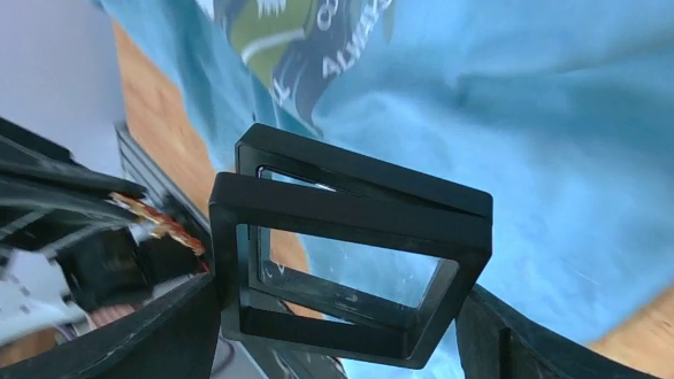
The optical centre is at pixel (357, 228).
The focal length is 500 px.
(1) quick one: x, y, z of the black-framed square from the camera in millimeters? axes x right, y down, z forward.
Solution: (4, -5, 113)
